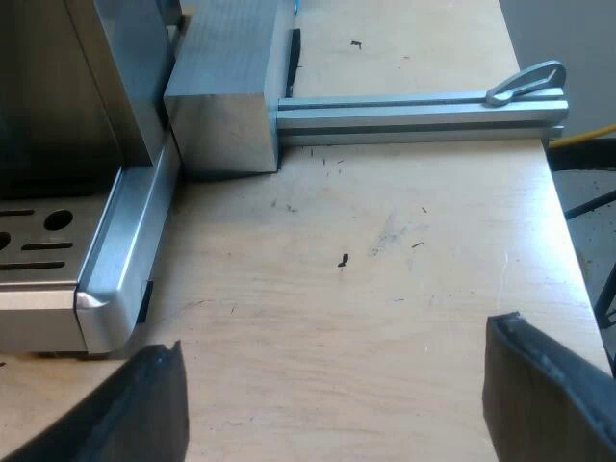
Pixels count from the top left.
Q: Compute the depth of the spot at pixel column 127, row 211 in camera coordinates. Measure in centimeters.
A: It's about 40 cm away.
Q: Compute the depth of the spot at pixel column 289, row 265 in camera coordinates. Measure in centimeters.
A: It's about 43 cm away.
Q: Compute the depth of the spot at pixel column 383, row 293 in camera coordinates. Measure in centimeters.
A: It's about 41 cm away.
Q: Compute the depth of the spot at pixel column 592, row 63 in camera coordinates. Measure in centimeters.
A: It's about 136 cm away.
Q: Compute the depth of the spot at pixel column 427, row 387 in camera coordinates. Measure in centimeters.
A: It's about 36 cm away.
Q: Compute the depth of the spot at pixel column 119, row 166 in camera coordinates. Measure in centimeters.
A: It's about 43 cm away.
